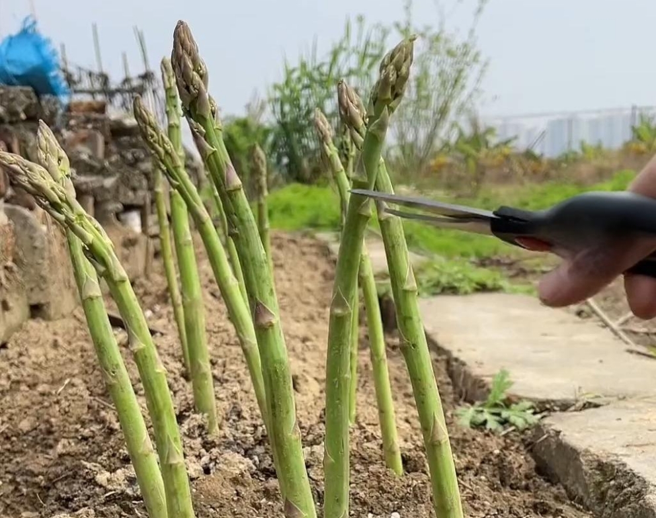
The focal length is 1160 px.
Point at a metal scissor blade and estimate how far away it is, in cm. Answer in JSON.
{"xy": [427, 204], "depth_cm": 52.4}
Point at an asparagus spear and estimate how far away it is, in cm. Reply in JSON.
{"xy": [189, 272], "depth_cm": 79.5}
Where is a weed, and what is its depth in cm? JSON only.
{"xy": [498, 409], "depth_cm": 85.2}
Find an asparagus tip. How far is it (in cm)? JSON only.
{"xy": [189, 68], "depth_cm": 57.5}
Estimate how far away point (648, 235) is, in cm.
48.3
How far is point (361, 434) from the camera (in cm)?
78.6
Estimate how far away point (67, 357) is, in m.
0.95
